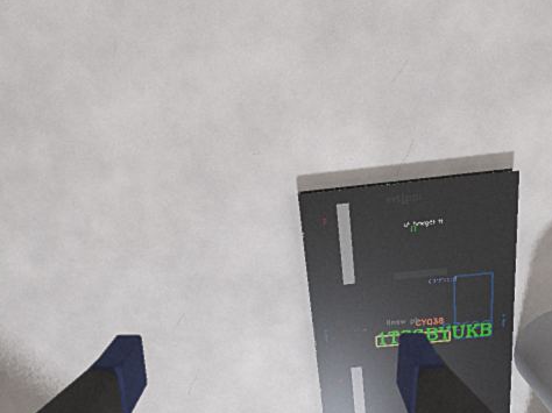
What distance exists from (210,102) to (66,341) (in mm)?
257

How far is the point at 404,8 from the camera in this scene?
0.30m

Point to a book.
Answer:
(409, 283)

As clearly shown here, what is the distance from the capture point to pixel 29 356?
39.0 cm

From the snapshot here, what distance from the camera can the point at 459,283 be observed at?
0.33 m

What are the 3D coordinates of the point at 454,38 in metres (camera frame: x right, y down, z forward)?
(0.130, -0.121, 0.302)

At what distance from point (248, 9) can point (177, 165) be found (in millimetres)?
128

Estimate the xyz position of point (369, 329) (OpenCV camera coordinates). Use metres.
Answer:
(0.081, 0.106, 0.348)

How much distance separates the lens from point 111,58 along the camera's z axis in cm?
32.2

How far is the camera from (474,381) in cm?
35.3

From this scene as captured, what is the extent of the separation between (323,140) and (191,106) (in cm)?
10.5

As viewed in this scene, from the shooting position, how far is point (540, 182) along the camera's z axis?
321 millimetres

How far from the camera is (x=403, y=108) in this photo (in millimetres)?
316

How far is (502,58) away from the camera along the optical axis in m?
0.30
